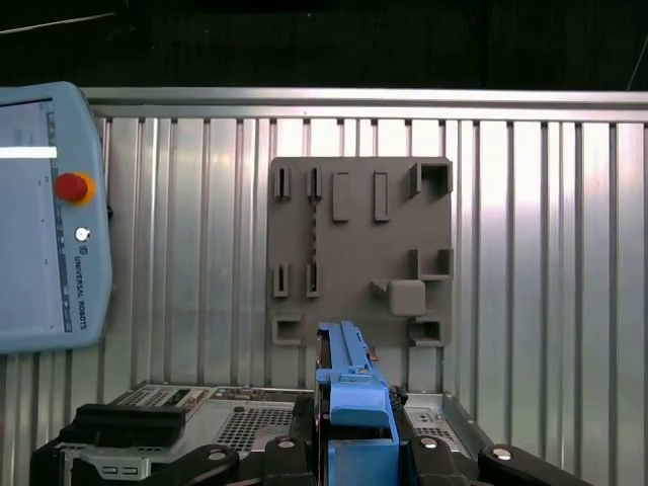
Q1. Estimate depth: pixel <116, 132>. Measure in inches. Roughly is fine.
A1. around 19 in

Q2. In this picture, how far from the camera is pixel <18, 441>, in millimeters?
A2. around 473 mm

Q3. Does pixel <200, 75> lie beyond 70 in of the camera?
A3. nope

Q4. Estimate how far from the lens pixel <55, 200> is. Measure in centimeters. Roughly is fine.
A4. around 44 cm

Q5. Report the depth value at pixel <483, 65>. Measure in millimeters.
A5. around 1249 mm

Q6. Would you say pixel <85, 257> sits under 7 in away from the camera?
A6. nope

